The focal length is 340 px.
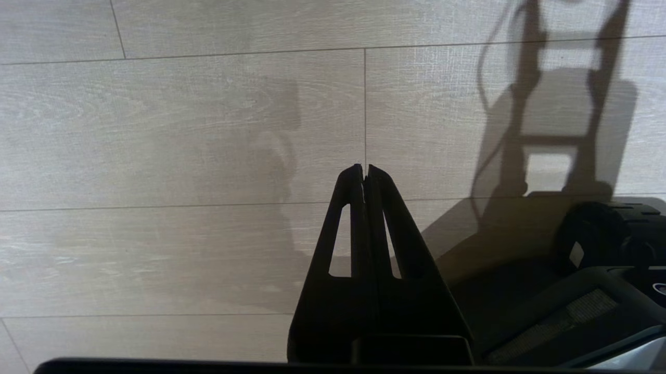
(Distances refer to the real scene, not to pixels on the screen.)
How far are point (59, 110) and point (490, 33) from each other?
21.16 inches

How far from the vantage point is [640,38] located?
1.241 feet

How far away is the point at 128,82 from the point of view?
16.24 inches

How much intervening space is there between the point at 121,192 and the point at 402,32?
0.426 meters

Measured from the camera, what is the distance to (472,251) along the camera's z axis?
19.37 inches

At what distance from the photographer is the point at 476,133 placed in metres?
0.426

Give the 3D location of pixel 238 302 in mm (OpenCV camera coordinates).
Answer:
(-153, 181, 538)

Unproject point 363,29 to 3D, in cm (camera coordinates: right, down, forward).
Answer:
(3.3, -18.1, 38.3)

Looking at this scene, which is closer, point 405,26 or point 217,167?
point 405,26

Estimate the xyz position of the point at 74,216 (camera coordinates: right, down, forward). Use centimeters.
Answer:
(-38.0, 4.0, 48.8)

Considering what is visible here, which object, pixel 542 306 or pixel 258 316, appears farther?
pixel 258 316

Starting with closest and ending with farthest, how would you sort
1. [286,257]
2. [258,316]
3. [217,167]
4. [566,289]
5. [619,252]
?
[566,289], [619,252], [217,167], [286,257], [258,316]

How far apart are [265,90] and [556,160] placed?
383 mm

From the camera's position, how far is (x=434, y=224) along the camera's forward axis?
0.477 meters

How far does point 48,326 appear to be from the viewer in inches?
22.53

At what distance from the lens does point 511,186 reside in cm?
45.2

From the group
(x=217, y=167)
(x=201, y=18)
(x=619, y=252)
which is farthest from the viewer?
(x=217, y=167)

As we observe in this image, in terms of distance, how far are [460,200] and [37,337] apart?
74.2 centimetres

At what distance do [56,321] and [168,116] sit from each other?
435 millimetres

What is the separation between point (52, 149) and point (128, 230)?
0.476 ft

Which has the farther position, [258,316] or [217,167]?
[258,316]

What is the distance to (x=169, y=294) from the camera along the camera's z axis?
537mm

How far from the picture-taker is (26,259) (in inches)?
20.50
